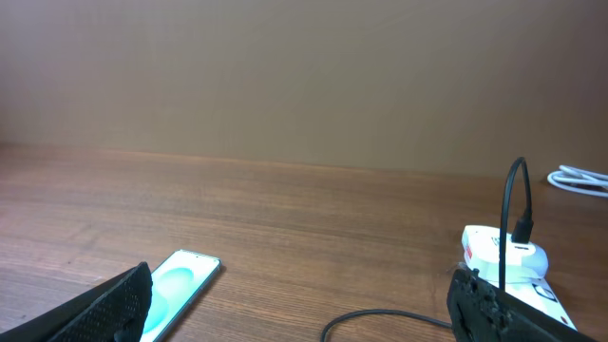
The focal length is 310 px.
1. What lateral offset do the fingertips have to make up to be aligned with the phone @ [182, 275]?
That's 137 mm left.
2. Give the depth of the phone @ [182, 275] relative to the camera.
About 352 mm.
